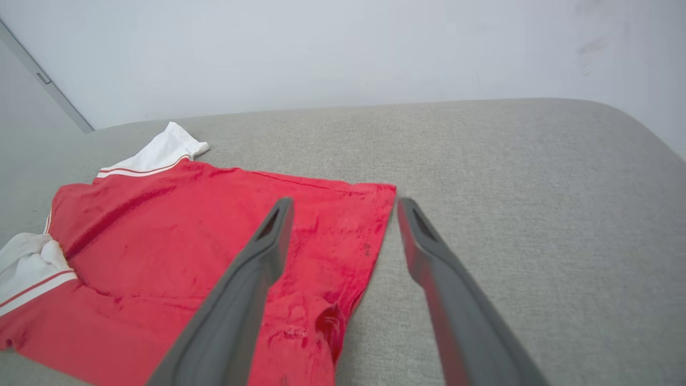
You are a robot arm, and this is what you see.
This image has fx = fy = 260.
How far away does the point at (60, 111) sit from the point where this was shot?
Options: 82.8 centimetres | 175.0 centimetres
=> 82.8 centimetres
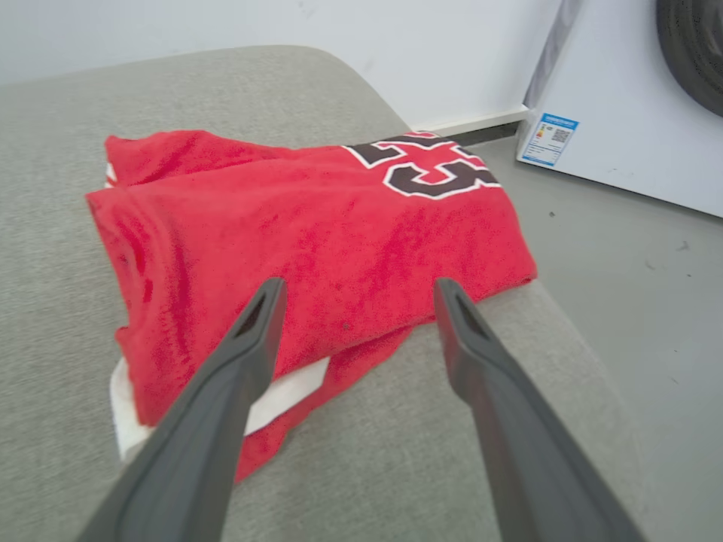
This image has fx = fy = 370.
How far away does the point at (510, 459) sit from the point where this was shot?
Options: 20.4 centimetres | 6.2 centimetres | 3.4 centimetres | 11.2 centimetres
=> 6.2 centimetres
